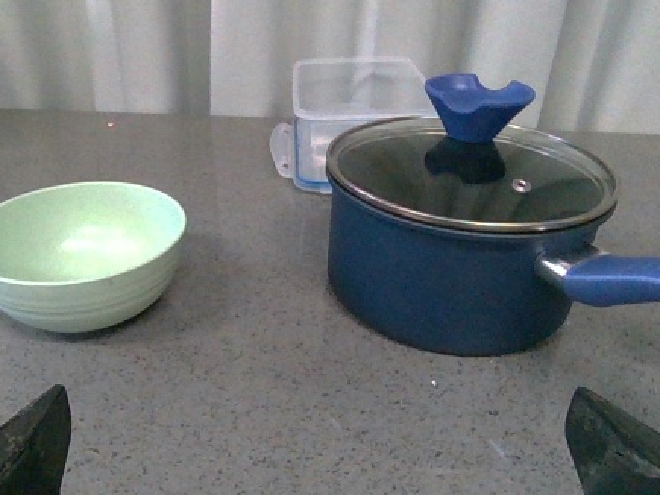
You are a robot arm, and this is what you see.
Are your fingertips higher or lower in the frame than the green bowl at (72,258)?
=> lower
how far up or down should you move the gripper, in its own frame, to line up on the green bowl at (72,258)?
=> down 13.5 cm
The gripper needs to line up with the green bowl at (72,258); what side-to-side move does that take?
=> left 13.7 cm
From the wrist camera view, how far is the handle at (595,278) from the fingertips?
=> approximately 23.4 cm
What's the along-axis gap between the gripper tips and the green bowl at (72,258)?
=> approximately 28.9 cm
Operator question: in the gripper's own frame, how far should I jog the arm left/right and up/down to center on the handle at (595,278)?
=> right 14.9 cm, then down 7.5 cm
